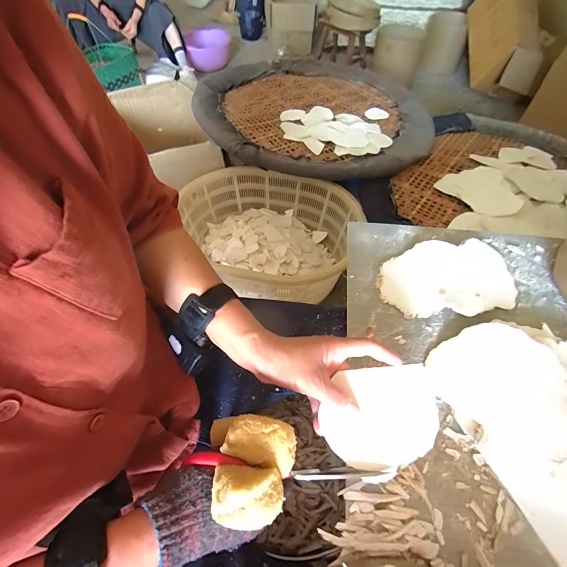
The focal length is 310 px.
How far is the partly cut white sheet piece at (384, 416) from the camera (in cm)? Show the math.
Edge pixels: (317, 416), (439, 416)
Actual span ≈ 12.1 cm
Span in the image = 439 - 317 = 122 px
Depth = focal length * actual span / span in the image = 310 * 12.1 / 122 = 30.7 cm
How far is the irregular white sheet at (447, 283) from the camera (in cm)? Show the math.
Edge pixels: (377, 284), (514, 279)
Actual span ≈ 19.8 cm
Span in the image = sqrt((514 - 377)^2 + (284 - 279)^2) = 137 px
Depth = focal length * actual span / span in the image = 310 * 19.8 / 137 = 44.8 cm
